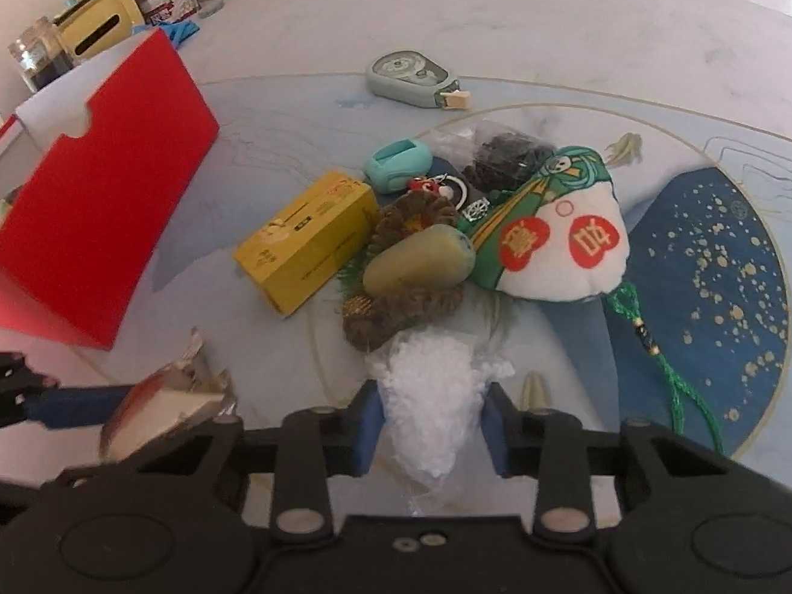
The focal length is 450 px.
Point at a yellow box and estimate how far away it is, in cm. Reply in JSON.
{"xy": [308, 242], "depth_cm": 19.6}
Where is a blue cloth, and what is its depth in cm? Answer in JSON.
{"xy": [180, 35], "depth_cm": 49.5}
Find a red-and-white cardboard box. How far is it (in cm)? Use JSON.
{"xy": [60, 271], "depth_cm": 18.3}
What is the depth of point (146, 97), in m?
0.238
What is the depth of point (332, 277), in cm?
22.1
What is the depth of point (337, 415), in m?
0.099
